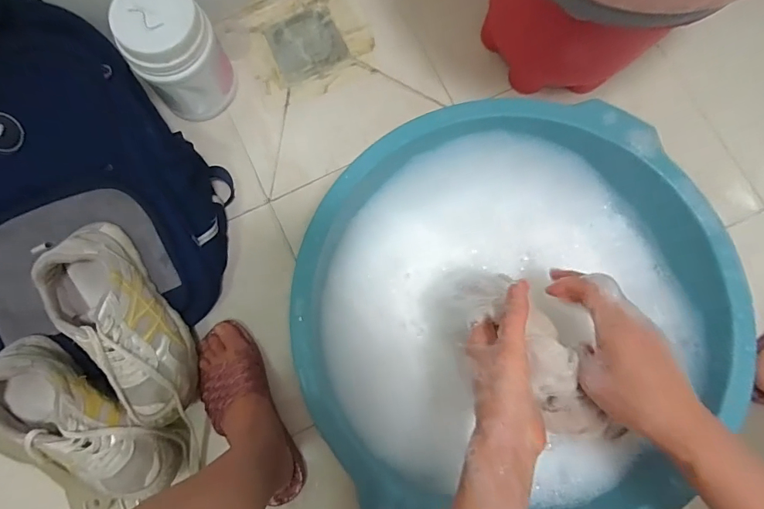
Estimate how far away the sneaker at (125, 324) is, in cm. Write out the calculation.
Edge pixels: (64, 239), (181, 415)
Actual size parallel to the image plane ≈ 25.1 cm
Apparent size = √((181 − 64)² + (415 − 239)²) = 211 px
Focal length ≈ 430 px
Distance from the camera = focal length × actual size / apparent size = 430 × 25.1 / 211 = 51.2 cm
